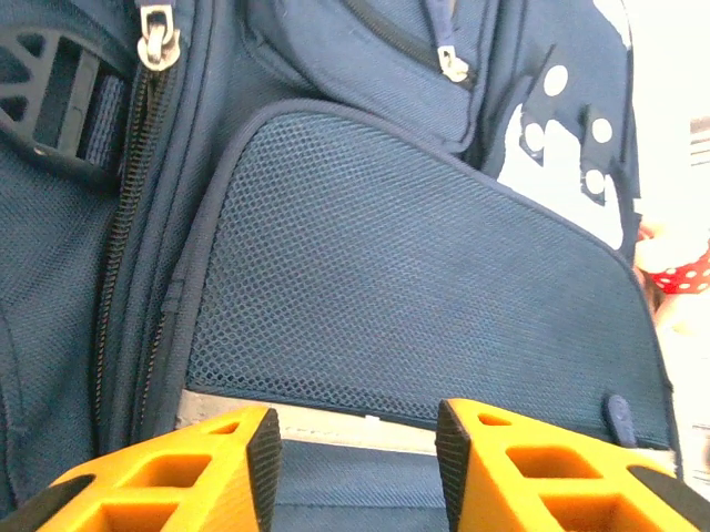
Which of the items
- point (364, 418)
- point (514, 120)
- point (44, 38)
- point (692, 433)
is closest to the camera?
point (44, 38)

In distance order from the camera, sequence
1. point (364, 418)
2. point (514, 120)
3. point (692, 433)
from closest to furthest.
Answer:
point (364, 418) → point (514, 120) → point (692, 433)

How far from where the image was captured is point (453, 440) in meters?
0.083

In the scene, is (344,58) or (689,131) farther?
(689,131)

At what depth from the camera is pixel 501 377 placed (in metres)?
0.185

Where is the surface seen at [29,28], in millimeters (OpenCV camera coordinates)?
(-74, -54, 99)

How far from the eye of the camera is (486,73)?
8.55 inches

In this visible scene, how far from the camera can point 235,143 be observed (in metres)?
0.128

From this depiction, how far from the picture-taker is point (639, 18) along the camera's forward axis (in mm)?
549

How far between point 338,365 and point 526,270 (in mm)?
112

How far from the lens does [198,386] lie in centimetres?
11.3

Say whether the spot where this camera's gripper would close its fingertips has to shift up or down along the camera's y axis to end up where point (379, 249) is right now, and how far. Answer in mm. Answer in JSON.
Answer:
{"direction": "up", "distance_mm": 40}

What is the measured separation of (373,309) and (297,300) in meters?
0.029

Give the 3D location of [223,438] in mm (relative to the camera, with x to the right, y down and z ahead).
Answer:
(-22, 30, 75)

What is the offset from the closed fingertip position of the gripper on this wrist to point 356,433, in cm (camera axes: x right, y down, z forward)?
(0.0, 1.8, 4.3)

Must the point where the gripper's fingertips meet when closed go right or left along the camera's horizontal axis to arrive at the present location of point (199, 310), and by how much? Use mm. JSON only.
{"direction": "left", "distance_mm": 42}

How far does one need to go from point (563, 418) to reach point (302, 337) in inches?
5.74

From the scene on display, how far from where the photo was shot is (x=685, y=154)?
68.8 cm

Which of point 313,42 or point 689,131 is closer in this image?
point 313,42

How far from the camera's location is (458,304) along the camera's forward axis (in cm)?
17.4

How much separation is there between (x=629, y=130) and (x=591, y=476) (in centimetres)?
29.2

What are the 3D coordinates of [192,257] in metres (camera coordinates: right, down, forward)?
(-0.043, -0.002, 0.117)

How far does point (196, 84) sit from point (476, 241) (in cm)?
12.1

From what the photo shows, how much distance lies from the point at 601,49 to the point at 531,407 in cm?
22.9

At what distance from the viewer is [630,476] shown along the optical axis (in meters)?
0.060

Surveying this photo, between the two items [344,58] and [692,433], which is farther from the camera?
[692,433]

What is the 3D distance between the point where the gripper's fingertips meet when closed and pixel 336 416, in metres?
0.042
